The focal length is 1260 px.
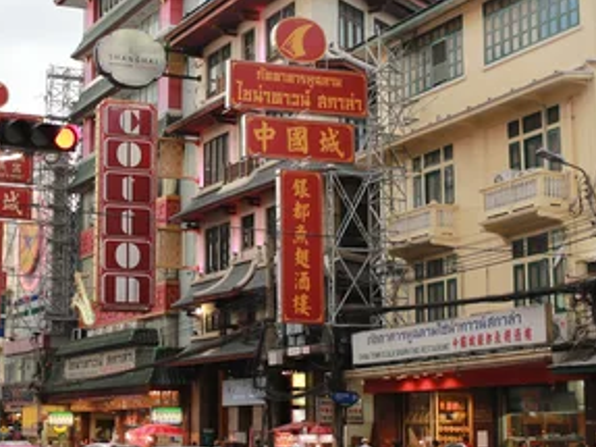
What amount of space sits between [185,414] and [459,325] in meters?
21.4

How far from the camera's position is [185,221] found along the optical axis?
52.8 m

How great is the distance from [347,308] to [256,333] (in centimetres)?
812

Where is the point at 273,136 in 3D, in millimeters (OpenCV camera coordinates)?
(-732, -2550, 36885)

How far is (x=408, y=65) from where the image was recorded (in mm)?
41919

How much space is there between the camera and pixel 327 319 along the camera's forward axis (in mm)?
39640

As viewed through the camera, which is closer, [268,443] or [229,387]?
[268,443]

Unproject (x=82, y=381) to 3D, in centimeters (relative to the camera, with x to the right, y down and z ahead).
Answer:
(-1046, 766, 6058)

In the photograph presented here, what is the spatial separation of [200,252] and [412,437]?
49.6 ft

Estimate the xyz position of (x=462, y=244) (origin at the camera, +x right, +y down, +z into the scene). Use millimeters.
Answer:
(4894, 620, 38314)

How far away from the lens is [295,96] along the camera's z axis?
36898 mm

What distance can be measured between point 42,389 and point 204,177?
19.1m

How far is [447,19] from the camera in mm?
39988

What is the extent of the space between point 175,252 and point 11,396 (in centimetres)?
1996

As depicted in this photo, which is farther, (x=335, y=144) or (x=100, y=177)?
(x=100, y=177)

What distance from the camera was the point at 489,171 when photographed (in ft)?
124

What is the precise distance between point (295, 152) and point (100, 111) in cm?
1218

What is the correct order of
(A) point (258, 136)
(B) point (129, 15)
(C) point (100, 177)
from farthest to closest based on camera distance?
(B) point (129, 15)
(C) point (100, 177)
(A) point (258, 136)

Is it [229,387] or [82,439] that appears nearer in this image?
[229,387]

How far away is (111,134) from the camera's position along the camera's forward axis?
1822 inches

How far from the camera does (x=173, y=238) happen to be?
183 ft

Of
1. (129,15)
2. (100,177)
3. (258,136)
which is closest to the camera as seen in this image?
(258,136)

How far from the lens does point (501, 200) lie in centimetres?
3560
